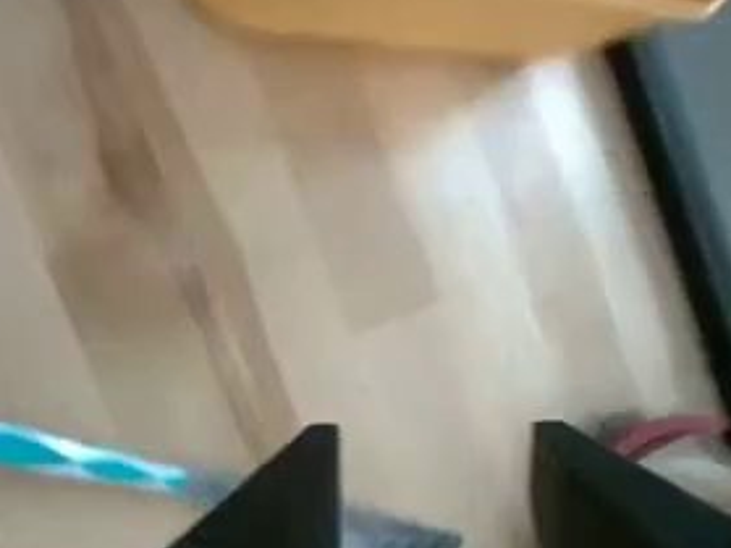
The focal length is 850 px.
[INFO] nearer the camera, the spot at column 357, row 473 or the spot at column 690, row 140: The spot at column 357, row 473
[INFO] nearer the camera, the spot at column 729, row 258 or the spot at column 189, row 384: The spot at column 189, row 384
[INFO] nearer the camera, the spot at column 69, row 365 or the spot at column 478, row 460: The spot at column 69, row 365
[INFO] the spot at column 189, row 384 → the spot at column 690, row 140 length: 0.263 m
